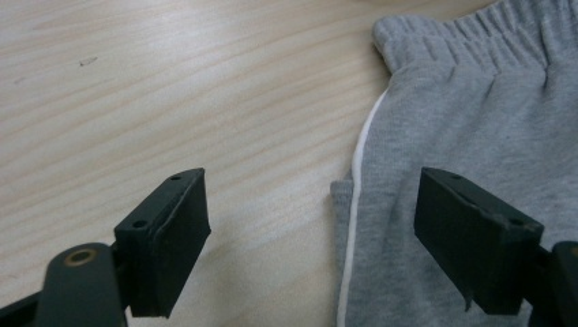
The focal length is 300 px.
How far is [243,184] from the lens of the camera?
0.126 metres

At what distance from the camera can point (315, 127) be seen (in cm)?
13.9

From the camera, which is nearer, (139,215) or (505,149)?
(139,215)

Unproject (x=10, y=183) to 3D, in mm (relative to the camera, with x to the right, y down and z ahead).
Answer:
(-119, 8, 125)

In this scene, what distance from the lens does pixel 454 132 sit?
0.414 feet

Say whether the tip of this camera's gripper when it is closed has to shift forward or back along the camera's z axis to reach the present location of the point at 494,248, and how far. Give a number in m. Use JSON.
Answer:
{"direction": "back", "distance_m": 0.049}

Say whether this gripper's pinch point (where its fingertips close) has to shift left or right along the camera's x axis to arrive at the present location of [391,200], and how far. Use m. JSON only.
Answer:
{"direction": "right", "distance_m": 0.026}

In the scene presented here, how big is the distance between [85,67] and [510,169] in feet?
0.696

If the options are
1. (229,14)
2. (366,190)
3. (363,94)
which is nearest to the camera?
(366,190)

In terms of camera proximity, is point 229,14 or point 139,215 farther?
point 229,14

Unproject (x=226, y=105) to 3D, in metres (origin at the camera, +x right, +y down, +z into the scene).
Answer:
(-0.030, -0.028, 0.143)

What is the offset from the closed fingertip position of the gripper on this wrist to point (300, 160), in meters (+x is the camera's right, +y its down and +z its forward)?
(-0.005, -0.009, 0.018)

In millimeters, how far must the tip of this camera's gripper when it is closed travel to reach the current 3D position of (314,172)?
16

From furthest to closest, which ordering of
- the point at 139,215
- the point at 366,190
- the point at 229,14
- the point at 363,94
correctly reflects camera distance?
the point at 229,14 > the point at 363,94 > the point at 366,190 > the point at 139,215

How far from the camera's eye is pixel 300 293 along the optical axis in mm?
108

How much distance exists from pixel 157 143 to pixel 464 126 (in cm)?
13.8

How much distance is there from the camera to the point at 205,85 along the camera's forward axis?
148mm

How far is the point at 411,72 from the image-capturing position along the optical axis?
136 mm

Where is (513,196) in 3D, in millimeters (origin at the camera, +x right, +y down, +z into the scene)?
(93, 14, 122)

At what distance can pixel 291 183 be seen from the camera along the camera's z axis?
12.7 centimetres

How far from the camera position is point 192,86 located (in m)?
0.148

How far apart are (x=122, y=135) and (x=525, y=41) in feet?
0.701

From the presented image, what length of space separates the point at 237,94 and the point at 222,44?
1.41 inches

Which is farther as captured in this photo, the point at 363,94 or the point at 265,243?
the point at 363,94

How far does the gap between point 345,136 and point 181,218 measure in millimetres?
85

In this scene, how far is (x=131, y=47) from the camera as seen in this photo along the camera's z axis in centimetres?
15.9

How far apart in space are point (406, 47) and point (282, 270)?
0.408 ft
